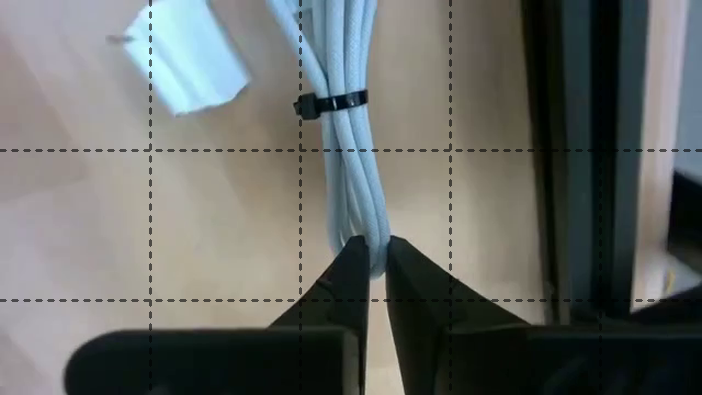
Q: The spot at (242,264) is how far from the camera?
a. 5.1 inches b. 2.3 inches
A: a.
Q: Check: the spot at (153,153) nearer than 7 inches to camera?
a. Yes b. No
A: a.
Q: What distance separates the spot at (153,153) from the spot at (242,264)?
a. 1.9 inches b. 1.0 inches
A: a.
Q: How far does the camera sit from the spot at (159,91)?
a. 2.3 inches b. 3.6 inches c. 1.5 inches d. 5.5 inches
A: b.
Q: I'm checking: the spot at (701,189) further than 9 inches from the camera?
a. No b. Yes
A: a.
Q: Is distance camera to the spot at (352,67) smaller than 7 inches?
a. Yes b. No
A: a.
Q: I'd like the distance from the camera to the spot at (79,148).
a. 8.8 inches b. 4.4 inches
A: b.
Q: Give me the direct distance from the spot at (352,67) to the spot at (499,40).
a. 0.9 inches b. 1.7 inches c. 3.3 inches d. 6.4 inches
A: b.
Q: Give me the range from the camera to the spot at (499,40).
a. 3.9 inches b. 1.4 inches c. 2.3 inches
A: a.
